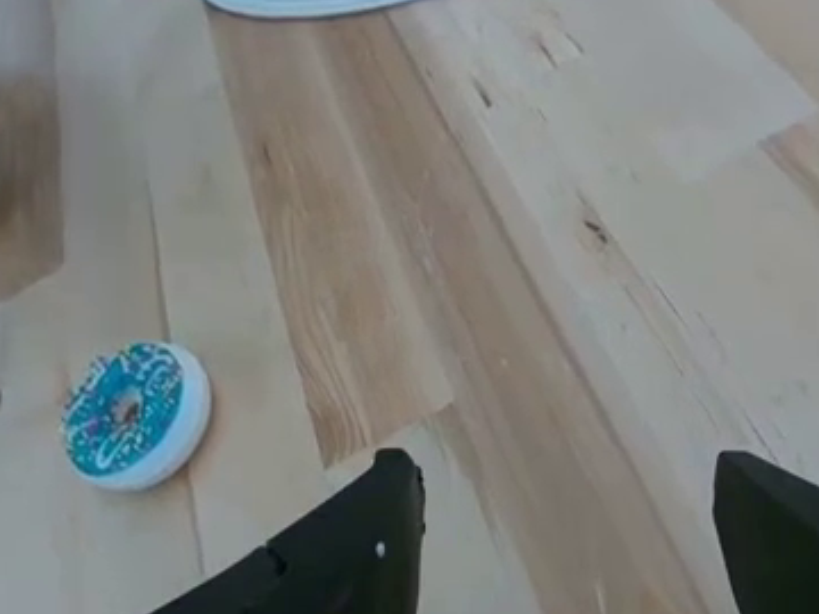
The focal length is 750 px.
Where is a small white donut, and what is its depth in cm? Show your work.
Pixel: (137, 415)
Edges: (137, 344), (137, 490)
Apparent span = 490 − 344 = 146 px
Physical span ≈ 4.7 cm
Depth = focal length × physical span ÷ apparent span = 750 × 4.7 ÷ 146 = 24.1 cm
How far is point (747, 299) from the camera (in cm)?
19.2
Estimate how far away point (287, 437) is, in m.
0.22
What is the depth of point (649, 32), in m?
0.25
